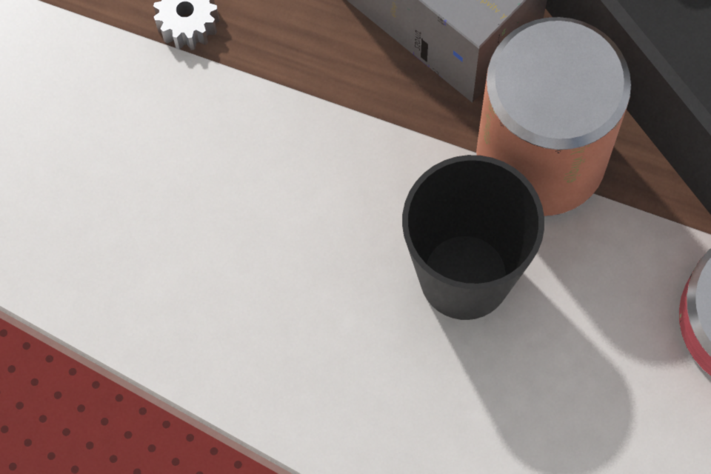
The distance from the camera to the can at (555, 107) comes out to 0.891 m.
The gear at (187, 26) has a depth from the camera of 1.011 m.
The cup at (471, 232) and the can at (555, 107) sit about 0.113 m from each other.
The camera sees the cup at (471, 232) at a depth of 0.977 m.
The picture puts the spot at pixel (483, 118) at a depth of 0.934 m.
Seen from the camera, the spot at pixel (432, 156) lies at a depth of 1.002 m.
Measured in 3D, the distance from the gear at (187, 26) to the spot at pixel (357, 428) is 0.254 m.
From the lens, the spot at pixel (566, 187) is about 0.942 m away.
